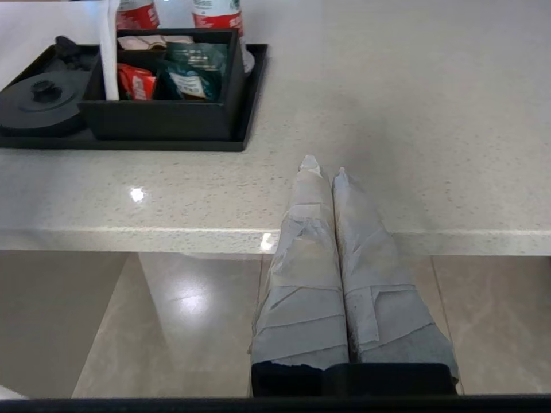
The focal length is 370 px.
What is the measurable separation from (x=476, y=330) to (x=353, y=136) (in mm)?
1065

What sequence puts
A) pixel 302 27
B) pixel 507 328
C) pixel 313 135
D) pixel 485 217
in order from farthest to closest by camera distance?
pixel 507 328 > pixel 302 27 > pixel 313 135 > pixel 485 217

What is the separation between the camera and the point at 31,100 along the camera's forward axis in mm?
469

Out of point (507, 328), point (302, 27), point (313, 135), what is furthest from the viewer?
point (507, 328)

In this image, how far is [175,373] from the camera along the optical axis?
3.841 ft

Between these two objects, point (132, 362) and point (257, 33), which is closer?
point (257, 33)

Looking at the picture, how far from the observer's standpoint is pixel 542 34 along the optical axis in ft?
1.71

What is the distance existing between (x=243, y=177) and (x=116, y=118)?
6.14 inches

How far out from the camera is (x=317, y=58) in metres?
0.53

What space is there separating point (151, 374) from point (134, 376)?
5.3 centimetres

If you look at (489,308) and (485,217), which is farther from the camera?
(489,308)

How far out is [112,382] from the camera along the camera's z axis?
1175 millimetres

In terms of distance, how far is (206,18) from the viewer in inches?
18.36

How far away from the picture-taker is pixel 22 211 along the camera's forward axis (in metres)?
0.37

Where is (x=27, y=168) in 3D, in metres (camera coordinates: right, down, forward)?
(-0.266, -0.041, 0.415)

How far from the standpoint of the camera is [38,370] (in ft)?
3.37

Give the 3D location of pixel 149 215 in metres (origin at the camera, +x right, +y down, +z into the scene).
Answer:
(-0.119, 0.009, 0.361)

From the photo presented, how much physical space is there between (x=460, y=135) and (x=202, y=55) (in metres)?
0.30

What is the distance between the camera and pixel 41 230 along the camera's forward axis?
1.205 feet

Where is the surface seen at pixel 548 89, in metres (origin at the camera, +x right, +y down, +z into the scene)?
(0.332, -0.142, 0.429)

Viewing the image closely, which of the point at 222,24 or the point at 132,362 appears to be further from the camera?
the point at 132,362

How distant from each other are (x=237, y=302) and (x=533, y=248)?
3.554ft

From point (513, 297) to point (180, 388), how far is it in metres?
1.14
